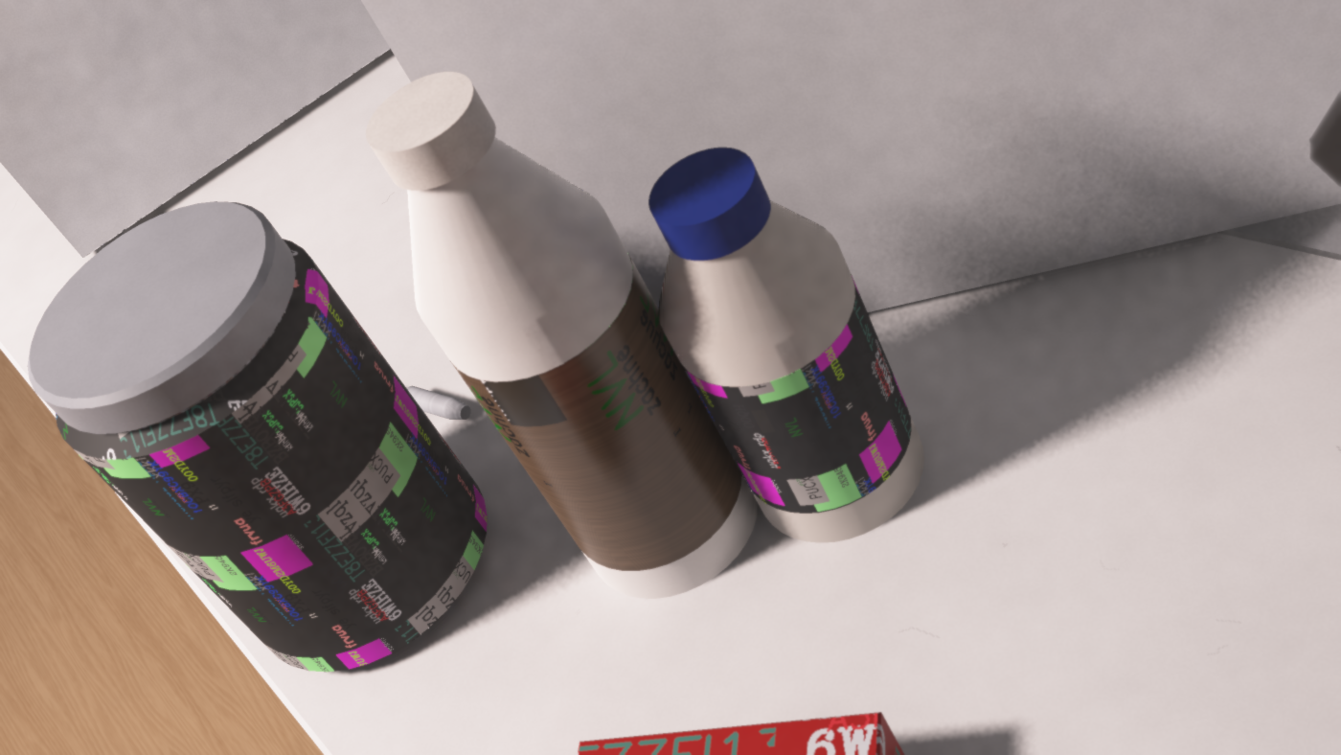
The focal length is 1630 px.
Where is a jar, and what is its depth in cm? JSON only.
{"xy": [261, 435], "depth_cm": 45.8}
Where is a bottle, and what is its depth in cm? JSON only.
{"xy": [782, 352], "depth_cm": 43.7}
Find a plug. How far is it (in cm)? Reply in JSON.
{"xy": [440, 404], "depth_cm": 59.5}
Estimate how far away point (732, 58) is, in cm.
47.9
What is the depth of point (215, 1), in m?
0.742
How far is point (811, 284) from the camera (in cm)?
43.6
